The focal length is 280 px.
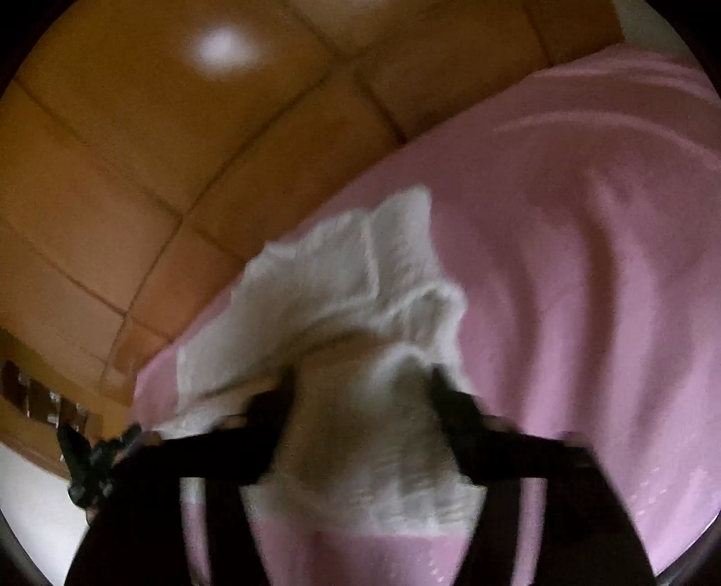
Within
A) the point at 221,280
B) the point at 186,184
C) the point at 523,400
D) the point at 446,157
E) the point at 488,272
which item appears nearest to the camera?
the point at 523,400

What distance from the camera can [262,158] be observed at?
411mm

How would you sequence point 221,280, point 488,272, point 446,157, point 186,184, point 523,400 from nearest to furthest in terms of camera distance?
1. point 523,400
2. point 488,272
3. point 446,157
4. point 186,184
5. point 221,280

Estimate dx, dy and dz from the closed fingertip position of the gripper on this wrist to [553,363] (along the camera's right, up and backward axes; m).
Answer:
(0.114, 0.000, -0.002)

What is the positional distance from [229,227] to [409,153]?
36.4 cm

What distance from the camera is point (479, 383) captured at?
0.16 m

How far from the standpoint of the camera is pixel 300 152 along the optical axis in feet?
1.36

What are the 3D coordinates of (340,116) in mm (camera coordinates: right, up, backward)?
(-29, 297, -375)

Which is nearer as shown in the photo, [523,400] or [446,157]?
[523,400]

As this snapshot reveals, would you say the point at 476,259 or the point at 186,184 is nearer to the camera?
the point at 476,259

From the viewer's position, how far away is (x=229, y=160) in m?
0.40

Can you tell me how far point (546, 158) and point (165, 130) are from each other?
21.55 inches

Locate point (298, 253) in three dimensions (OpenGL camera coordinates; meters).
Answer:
(-0.068, 0.054, -0.308)

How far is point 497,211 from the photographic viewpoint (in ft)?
0.69

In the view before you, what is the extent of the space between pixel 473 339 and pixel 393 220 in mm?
128

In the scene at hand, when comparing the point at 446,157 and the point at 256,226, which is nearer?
the point at 446,157

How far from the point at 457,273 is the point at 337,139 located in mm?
339

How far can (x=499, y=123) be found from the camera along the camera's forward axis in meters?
0.27

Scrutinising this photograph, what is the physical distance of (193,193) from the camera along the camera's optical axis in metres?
0.43

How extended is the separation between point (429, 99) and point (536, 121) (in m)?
0.20

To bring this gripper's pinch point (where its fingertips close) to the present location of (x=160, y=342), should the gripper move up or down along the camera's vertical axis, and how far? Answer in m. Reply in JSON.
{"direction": "down", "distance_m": 0.080}

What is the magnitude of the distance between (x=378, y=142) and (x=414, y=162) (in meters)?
0.12

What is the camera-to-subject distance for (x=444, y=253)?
0.705ft

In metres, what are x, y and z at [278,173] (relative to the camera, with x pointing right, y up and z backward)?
(-0.140, 0.223, -0.436)

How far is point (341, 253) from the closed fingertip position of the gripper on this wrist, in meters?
0.15

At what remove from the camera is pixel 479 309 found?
0.583ft

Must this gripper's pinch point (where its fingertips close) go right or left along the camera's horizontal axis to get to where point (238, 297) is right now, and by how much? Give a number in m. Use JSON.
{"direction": "left", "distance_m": 0.166}
